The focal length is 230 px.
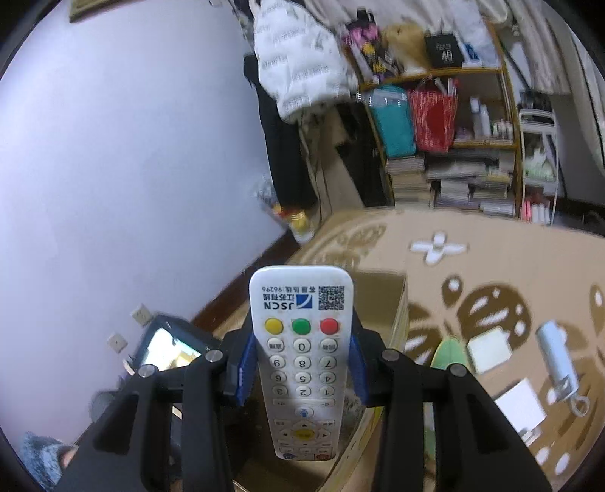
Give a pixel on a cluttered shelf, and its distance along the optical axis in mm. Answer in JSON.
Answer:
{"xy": [453, 151], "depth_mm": 813}

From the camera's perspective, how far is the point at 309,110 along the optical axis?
84.8 cm

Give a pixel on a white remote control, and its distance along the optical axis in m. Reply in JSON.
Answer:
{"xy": [298, 299], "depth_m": 0.097}

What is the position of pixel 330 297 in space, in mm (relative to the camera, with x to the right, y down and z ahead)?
(12, 19, 96)

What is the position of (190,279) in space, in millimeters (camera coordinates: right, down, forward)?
(-564, 143, 1074)

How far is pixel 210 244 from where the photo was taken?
1.124 metres

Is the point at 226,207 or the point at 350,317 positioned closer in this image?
the point at 350,317

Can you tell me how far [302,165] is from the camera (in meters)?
1.048

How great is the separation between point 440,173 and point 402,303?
97.6 centimetres

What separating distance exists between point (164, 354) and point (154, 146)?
1.066 meters

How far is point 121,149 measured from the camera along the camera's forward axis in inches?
28.50

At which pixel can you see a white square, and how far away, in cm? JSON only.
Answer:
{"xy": [487, 350], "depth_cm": 18.6}

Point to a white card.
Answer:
(522, 407)

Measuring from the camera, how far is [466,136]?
76.7cm

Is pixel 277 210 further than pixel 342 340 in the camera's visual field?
Yes

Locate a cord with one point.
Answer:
(557, 359)

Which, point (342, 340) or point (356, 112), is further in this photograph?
point (356, 112)

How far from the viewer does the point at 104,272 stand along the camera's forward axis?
0.760 meters

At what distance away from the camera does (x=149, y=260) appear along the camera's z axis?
91.7cm

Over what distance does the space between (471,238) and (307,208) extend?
890mm

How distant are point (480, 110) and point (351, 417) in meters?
1.144

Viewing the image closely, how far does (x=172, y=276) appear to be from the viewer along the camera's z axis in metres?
1.005

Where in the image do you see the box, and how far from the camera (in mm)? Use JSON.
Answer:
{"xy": [382, 295], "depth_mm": 250}
